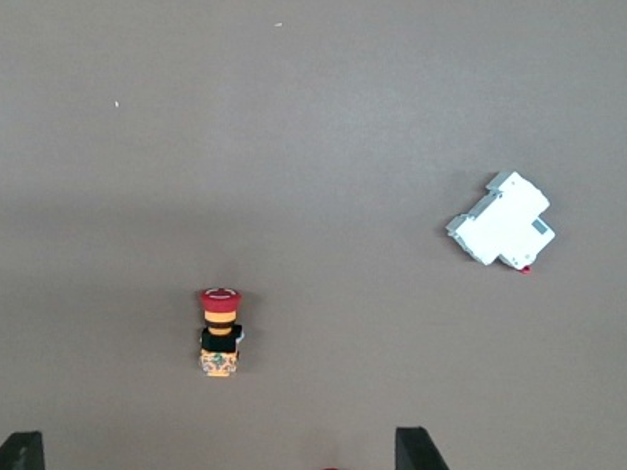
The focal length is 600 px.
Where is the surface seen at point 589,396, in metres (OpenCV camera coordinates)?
(0.261, 0.154, 0.593)

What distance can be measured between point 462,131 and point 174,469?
42.8 cm

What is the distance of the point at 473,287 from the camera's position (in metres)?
0.58

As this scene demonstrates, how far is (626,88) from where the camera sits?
56.1 centimetres

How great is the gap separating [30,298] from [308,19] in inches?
14.80

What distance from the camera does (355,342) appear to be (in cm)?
57.8

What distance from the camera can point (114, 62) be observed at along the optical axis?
0.54m

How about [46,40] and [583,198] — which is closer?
[46,40]

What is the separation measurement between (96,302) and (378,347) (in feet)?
0.90

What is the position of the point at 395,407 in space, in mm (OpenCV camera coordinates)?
(77, 166, 586)

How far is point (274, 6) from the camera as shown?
1.768ft

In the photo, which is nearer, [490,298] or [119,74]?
[119,74]

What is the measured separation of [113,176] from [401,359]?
1.067ft

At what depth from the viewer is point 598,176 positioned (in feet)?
1.87

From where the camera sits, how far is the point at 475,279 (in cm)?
57.5

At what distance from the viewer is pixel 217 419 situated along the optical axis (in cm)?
58.1

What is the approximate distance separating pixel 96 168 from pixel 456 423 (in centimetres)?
42.3

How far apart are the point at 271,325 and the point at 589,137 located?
340 mm

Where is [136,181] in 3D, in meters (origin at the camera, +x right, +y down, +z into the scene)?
(-0.168, -0.051, 0.551)

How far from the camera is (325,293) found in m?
0.57
